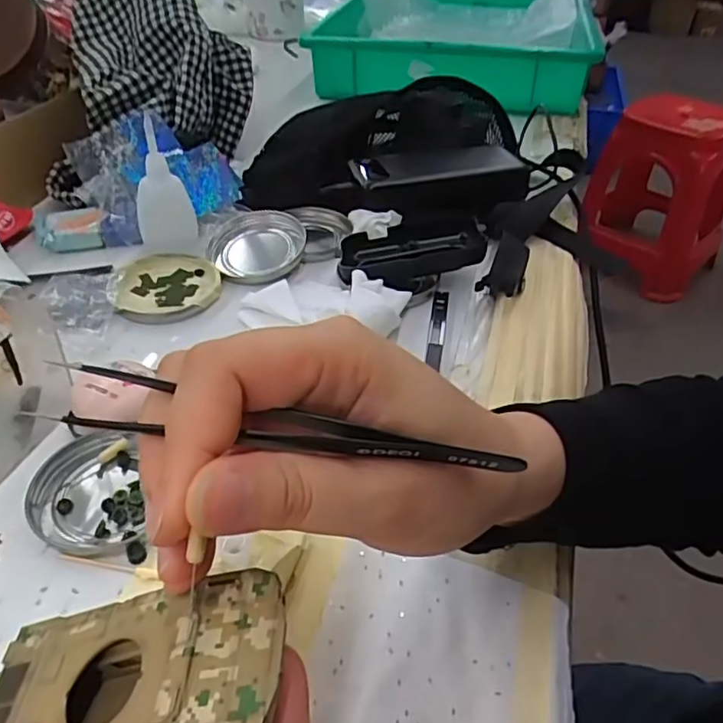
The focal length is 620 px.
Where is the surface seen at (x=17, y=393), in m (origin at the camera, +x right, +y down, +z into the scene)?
(-0.182, 0.017, 0.326)

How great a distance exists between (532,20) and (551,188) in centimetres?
65.6

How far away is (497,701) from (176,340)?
30.0 cm

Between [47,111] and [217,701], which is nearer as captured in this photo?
[217,701]

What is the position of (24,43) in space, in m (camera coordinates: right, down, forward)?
(-0.298, -0.281, 0.544)

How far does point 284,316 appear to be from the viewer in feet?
1.410

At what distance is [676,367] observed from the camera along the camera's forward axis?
2.119 metres

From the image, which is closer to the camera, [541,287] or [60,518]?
[60,518]

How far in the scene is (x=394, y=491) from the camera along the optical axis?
0.538 ft

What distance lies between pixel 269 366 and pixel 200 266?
1.156 ft

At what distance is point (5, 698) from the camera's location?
176mm

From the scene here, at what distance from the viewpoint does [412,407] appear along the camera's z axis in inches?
6.83

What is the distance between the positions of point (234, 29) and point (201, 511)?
115.1 centimetres

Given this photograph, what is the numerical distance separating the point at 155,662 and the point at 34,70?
0.581 m

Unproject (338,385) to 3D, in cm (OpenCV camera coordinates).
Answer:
(-0.6, 0.7, 16.7)

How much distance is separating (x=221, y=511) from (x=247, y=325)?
30.5 cm

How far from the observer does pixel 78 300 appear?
1.442ft

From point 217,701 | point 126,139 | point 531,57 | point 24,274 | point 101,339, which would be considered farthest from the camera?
point 531,57

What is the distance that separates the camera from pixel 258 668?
0.149 metres

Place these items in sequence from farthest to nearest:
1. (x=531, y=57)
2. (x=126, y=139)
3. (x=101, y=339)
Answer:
(x=531, y=57), (x=126, y=139), (x=101, y=339)

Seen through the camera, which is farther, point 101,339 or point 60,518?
point 101,339

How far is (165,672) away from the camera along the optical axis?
15.6 centimetres

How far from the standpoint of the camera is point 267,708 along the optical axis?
5.60 inches
